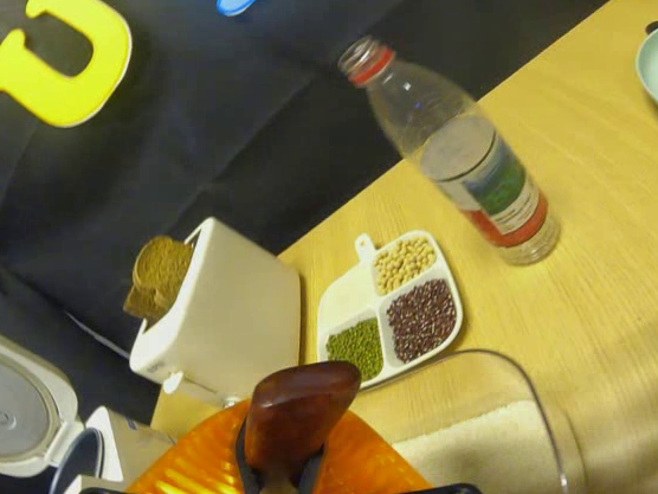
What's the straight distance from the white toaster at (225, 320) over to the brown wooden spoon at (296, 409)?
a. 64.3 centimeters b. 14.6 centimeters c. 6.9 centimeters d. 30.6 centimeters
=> d.
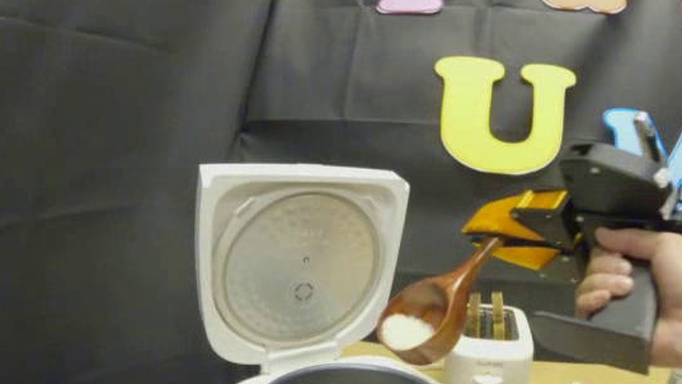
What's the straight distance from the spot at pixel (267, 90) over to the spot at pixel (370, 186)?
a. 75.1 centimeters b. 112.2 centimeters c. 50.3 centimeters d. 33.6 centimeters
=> a.
